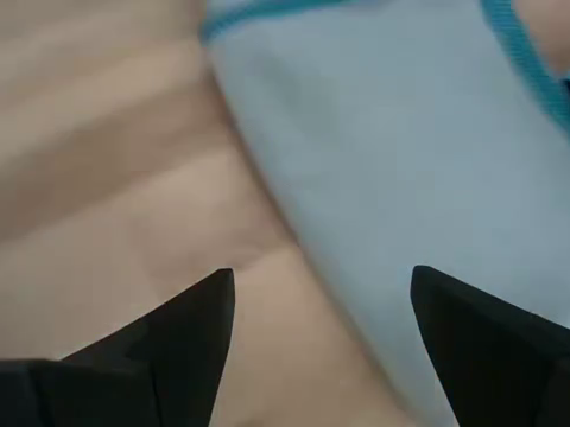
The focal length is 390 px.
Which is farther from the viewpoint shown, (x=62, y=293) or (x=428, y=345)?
(x=62, y=293)

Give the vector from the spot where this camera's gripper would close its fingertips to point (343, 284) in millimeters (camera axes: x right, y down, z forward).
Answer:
(11, 5, 29)

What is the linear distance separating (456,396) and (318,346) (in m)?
0.055

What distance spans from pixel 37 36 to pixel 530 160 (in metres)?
0.196

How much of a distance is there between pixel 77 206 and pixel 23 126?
0.034m

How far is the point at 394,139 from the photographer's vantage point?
144 mm

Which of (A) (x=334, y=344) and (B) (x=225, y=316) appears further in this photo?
(A) (x=334, y=344)

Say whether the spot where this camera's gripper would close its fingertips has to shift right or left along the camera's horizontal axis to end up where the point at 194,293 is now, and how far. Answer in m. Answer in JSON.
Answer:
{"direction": "left", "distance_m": 0.031}

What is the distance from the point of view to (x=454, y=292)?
0.281 feet

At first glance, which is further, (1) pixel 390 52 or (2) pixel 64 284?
(1) pixel 390 52

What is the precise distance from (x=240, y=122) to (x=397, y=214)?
0.219 feet

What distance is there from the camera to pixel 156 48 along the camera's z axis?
0.144 m

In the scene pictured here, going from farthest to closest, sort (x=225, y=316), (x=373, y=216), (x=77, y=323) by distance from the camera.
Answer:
(x=373, y=216)
(x=77, y=323)
(x=225, y=316)

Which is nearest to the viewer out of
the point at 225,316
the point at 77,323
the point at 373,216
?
the point at 225,316

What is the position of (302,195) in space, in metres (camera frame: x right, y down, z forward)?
(0.006, -0.006, 0.136)

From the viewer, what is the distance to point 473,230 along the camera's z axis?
15.1cm

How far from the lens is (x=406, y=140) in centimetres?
14.5

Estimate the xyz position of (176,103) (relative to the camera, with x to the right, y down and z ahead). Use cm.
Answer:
(-4.0, -4.0, 14.1)

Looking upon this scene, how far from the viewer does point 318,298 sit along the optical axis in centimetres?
13.5

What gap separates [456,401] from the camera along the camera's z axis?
0.273 ft

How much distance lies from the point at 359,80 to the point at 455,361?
103mm

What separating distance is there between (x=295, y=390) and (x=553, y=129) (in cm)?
15.0

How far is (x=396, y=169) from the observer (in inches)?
5.66

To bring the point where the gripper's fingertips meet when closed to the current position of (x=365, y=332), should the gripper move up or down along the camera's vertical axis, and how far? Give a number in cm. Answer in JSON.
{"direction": "down", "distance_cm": 2.2}

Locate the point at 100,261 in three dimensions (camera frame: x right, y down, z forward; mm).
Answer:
(-61, 16, 126)

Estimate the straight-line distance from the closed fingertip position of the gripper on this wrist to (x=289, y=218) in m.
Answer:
0.034

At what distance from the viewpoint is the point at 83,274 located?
124mm
